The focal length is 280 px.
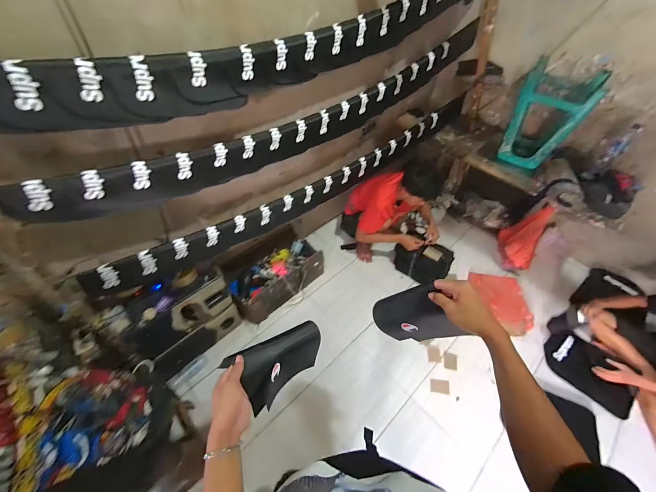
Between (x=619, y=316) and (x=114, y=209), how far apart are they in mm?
2305

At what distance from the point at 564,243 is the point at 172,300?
2.37 m

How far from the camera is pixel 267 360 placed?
55.7 centimetres

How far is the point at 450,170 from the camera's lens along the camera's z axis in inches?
86.78

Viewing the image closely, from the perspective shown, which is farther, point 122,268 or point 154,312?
point 154,312

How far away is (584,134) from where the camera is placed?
1530 millimetres

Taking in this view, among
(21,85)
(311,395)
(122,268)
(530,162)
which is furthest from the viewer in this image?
(530,162)

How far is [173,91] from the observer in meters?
0.87

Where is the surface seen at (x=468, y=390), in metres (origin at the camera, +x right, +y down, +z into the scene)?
(0.687, 0.708, 1.392)

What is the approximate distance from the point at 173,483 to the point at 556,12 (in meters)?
2.77

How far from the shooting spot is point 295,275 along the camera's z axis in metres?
1.61

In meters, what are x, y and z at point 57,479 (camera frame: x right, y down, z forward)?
(-0.527, 0.456, 0.555)

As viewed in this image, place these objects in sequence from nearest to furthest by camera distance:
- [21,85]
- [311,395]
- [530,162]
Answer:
[21,85] → [311,395] → [530,162]

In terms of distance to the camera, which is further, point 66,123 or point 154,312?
point 154,312

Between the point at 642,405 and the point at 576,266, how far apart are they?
32.14 inches

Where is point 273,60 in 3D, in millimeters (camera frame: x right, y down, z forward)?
(-200, -679, 1042)

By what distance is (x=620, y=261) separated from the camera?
1637 mm

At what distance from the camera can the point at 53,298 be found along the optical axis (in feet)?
3.34

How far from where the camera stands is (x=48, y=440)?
555mm

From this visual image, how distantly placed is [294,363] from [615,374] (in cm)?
165.6

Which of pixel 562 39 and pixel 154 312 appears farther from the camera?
pixel 562 39

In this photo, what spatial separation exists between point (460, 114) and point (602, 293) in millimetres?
1409

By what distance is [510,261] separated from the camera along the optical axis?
1714mm
